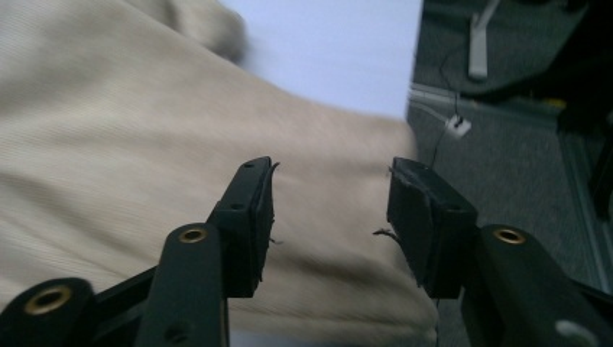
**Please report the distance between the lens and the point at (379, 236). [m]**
about 0.143 m

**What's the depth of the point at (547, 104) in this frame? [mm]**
about 1168 mm

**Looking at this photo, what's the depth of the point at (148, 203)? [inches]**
about 5.6 in

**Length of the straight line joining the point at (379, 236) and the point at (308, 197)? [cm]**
about 4.0 cm

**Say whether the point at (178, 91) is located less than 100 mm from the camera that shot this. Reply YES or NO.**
NO

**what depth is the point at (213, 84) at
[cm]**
about 18.5 cm

